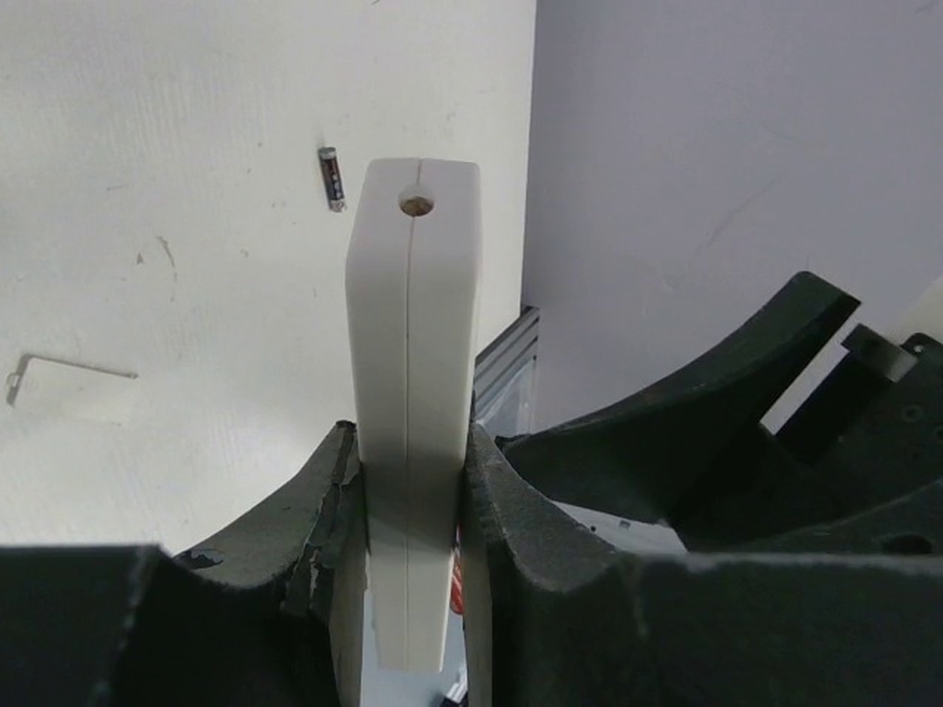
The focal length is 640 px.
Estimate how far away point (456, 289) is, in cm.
9.1
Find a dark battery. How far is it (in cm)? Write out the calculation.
Location: (333, 184)
Edges: (326, 148), (338, 210)
Apparent span = √((338 − 326)² + (210 − 148)²) = 63 px
Real span ≈ 4.1 cm
Distance = focal length × real span ÷ apparent span = 640 × 4.1 ÷ 63 = 41.7 cm
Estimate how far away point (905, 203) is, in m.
0.59
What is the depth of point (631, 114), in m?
0.67
